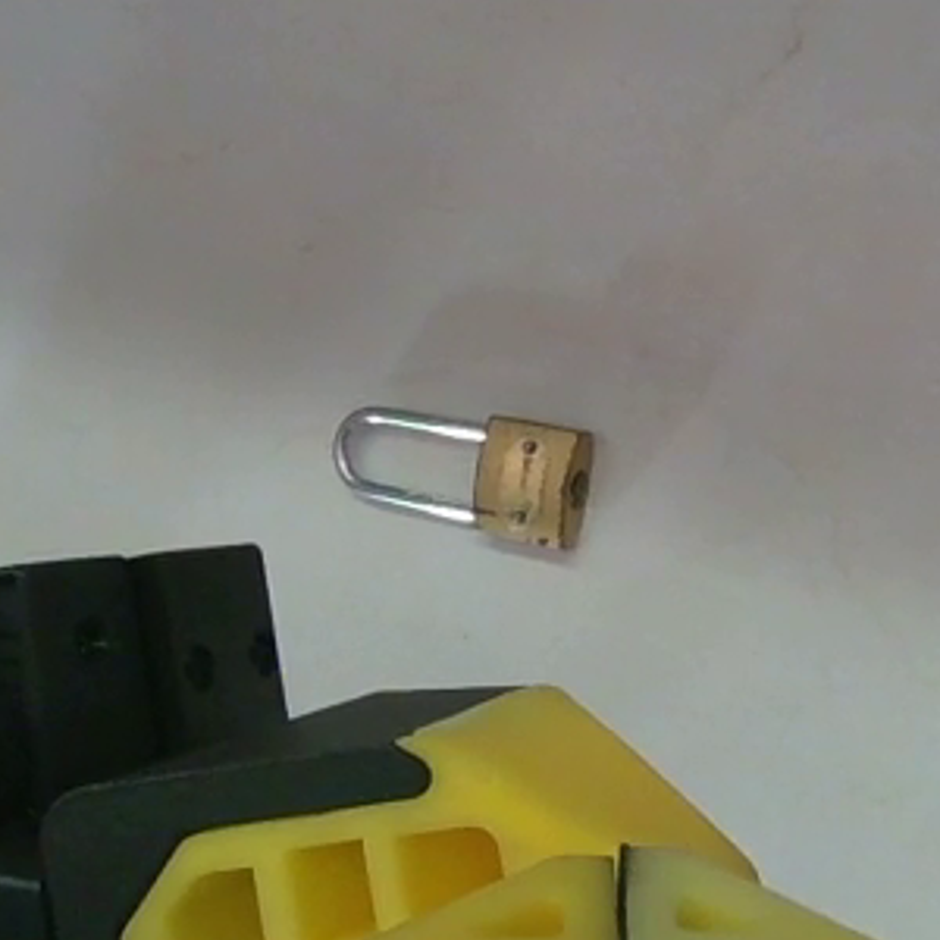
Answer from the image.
Measured across, the small brass padlock comes to 0.026 m.
